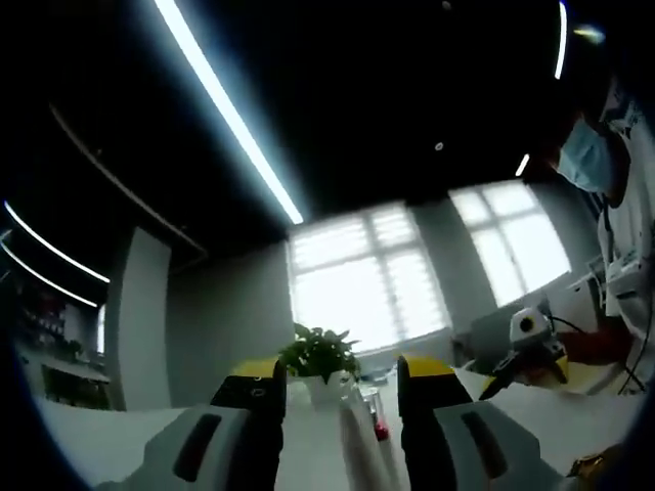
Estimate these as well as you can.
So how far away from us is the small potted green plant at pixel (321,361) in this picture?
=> Roughly 819 millimetres
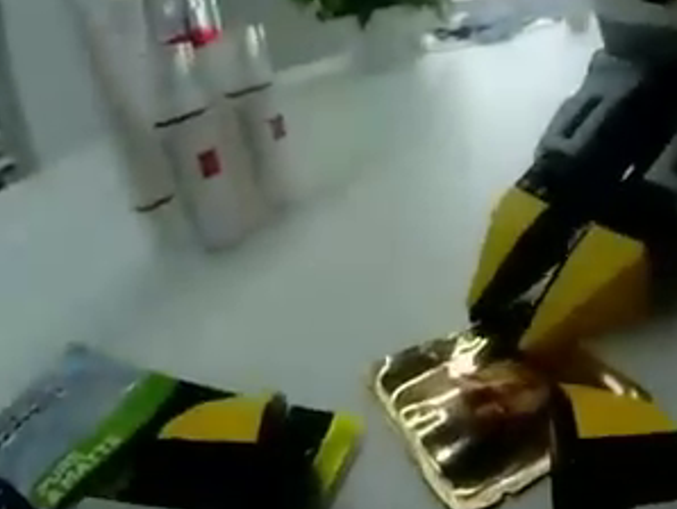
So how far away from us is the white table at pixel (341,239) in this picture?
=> Roughly 257 millimetres
